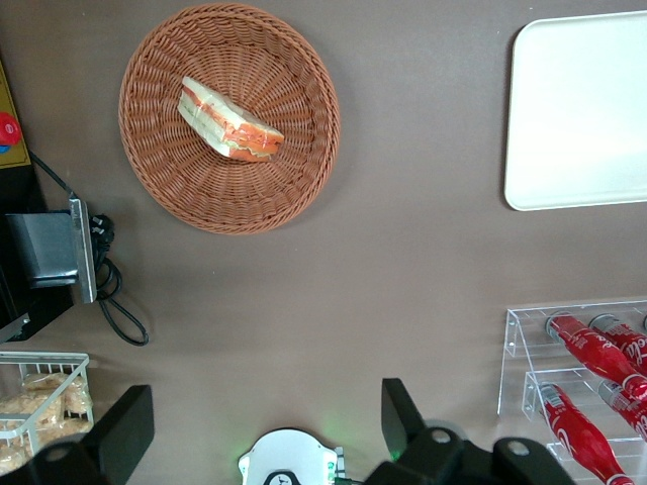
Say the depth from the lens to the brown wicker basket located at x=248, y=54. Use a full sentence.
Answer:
From where the picture was taken, the brown wicker basket located at x=248, y=54 is about 0.535 metres away.
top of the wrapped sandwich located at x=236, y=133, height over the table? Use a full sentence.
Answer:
Measured up from the table, the highest point of the wrapped sandwich located at x=236, y=133 is at 0.124 metres.
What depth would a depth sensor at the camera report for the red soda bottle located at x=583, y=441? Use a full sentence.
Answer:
In this image, the depth of the red soda bottle located at x=583, y=441 is roughly 0.498 metres.
